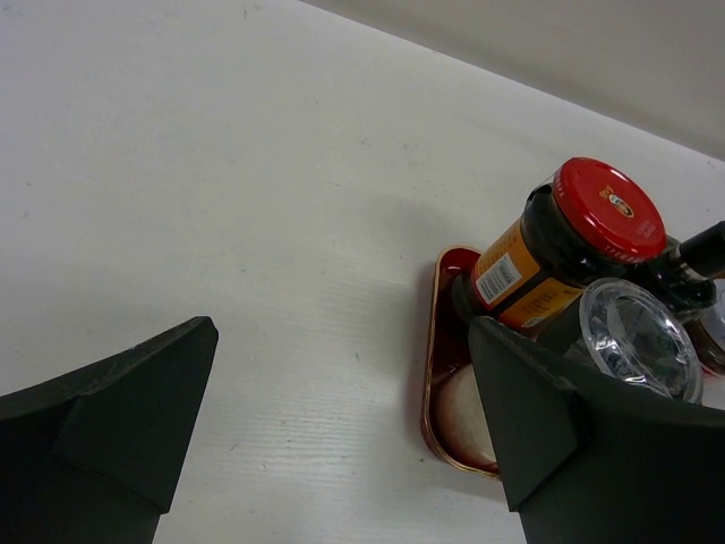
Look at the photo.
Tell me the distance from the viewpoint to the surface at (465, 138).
It's 0.462 metres away.
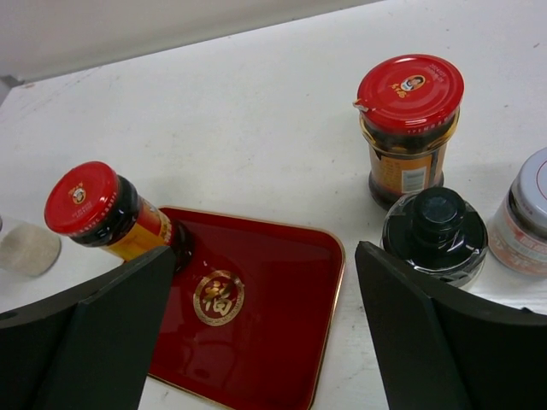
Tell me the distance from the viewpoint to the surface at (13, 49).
It's 0.675 metres away.
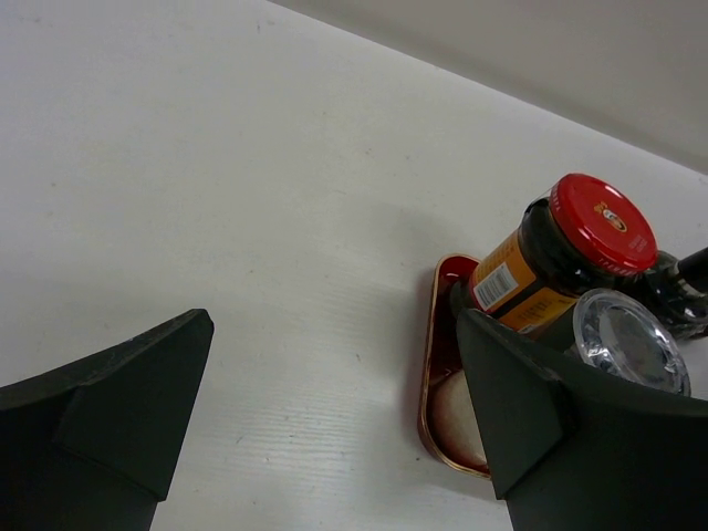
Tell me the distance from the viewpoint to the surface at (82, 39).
It's 0.361 metres away.
